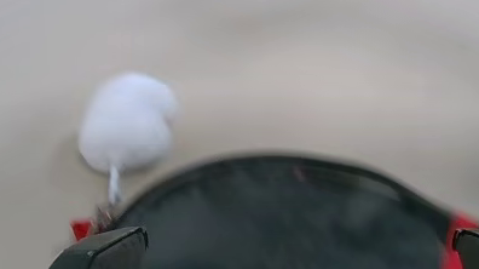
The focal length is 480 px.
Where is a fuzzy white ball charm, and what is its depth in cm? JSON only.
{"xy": [132, 110], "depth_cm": 28.1}
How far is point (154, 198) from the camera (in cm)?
25.3
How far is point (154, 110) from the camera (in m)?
0.290
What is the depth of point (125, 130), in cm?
27.6
